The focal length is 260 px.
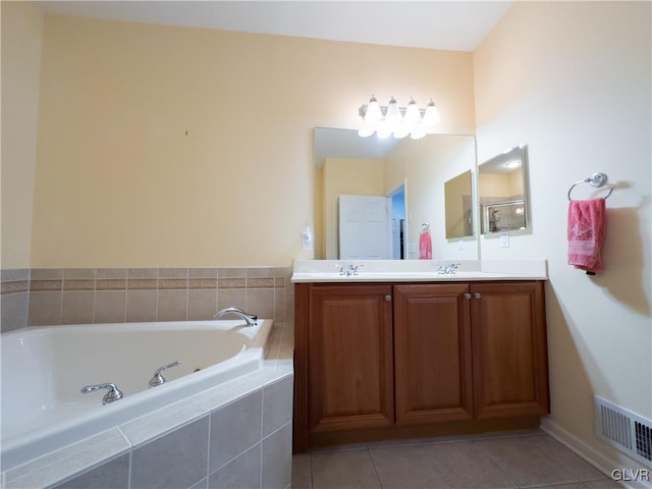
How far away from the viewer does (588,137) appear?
48.4 inches

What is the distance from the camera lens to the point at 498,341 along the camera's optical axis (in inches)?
56.5

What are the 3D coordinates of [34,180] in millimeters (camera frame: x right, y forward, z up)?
(-1802, 1636, 393)

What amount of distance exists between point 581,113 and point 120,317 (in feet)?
9.09

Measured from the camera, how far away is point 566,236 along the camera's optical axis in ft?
4.31

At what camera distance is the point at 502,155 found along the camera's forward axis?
175 centimetres

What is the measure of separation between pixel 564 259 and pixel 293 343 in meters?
1.45

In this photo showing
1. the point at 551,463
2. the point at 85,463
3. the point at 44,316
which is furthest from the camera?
the point at 44,316

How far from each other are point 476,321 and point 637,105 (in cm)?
112

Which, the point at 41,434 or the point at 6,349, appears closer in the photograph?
the point at 41,434

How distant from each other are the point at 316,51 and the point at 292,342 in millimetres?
1996

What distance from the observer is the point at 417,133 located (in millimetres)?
1958

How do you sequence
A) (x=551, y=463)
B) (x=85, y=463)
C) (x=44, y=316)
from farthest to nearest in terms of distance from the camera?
(x=44, y=316)
(x=551, y=463)
(x=85, y=463)

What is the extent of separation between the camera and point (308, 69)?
191 cm

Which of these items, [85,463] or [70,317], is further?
[70,317]

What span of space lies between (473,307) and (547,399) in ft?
2.11

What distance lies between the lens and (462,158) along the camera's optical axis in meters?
2.03

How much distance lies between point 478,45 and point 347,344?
7.72 ft

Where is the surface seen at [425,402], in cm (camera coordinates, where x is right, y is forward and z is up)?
(51, 135, -81)

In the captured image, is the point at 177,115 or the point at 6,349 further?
the point at 177,115

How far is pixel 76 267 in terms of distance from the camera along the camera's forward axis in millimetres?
1656

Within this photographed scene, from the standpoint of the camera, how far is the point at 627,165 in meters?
1.08

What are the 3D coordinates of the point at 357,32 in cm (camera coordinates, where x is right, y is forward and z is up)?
(22, 187, 150)
